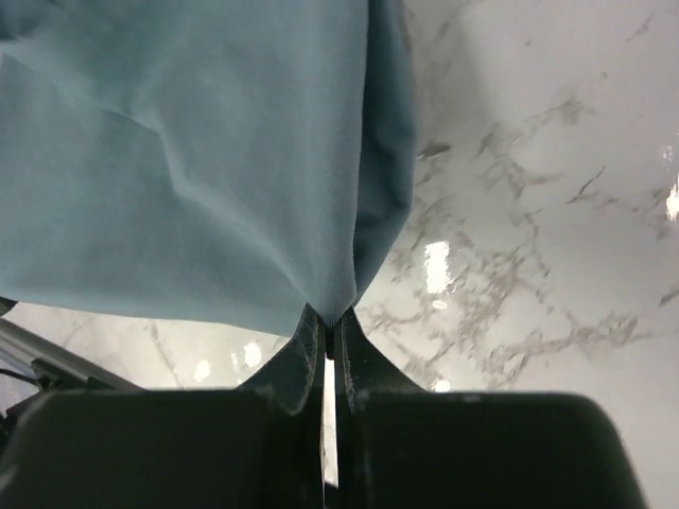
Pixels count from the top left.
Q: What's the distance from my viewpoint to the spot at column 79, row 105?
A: Approximately 242 millimeters.
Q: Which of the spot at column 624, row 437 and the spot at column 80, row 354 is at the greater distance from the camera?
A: The spot at column 80, row 354.
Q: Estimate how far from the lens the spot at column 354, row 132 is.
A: Approximately 153 millimeters.
